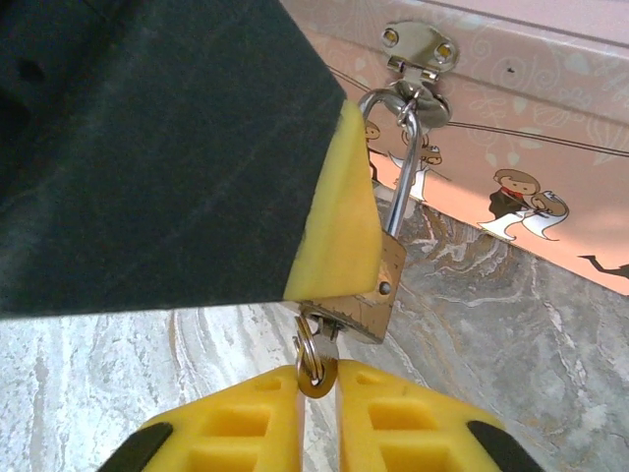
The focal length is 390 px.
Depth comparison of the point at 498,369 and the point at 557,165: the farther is the point at 498,369.
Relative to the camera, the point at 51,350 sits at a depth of 16 centimetres.
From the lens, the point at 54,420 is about 14 centimetres away.
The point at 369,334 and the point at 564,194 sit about 7 centimetres from each other.
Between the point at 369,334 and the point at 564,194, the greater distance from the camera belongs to the point at 564,194.
